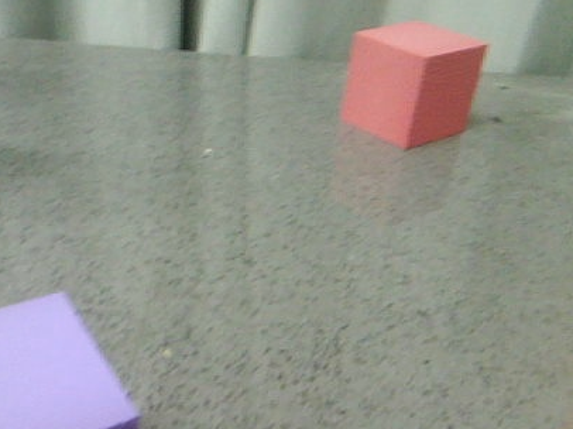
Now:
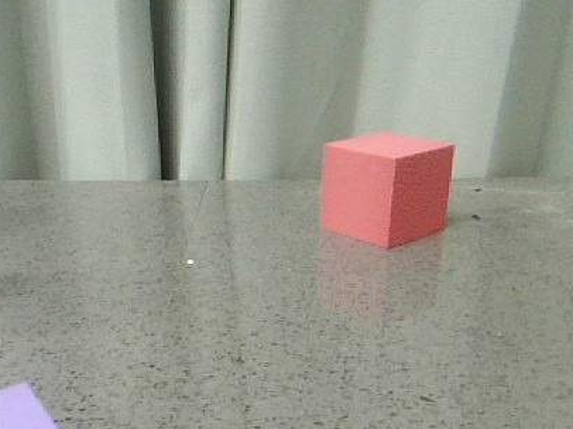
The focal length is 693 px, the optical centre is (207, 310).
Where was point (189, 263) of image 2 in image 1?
[207, 151]
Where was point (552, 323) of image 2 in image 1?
[553, 244]
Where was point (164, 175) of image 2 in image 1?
[185, 42]
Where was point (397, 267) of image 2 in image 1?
[412, 171]
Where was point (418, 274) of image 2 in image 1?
[432, 181]
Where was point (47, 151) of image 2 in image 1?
[63, 8]
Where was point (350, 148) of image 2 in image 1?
[380, 40]
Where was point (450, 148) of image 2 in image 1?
[482, 48]
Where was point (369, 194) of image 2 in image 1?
[393, 91]
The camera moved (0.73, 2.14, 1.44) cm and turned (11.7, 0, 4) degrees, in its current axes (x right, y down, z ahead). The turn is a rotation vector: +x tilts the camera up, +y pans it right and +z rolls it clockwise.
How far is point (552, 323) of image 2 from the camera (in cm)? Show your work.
Match in image 1: (553, 244)
Lens distortion: small
Without the rotation = (553, 244) rotated by (-11.7, 0, -4) degrees = (552, 362)
Shift in y = 362 - 323 = 39 px
Pixels from centre = 362 - 310 = 52 px
Depth = (focal length * move down - pixels from centre * move ahead) / shift = (693 * 2.14 - 52 * 1.44) / 39 = (1483.02 - 74.88) / 39 = 1408.14 / 39 = 36.1 cm
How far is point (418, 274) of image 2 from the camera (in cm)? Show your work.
Match in image 1: (432, 181)
Lens distortion: small
Without the rotation = (432, 181) rotated by (-11.7, 0, -4) degrees = (423, 309)
Shift in y = 309 - 274 = 35 px
Pixels from centre = 309 - 310 = -1 px
Depth = (focal length * move down - pixels from centre * move ahead) / shift = (693 * 2.14 - (-1) * 1.44) / 35 = (1483.02 - (-1.44)) / 35 = 1484.46 / 35 = 42.4 cm
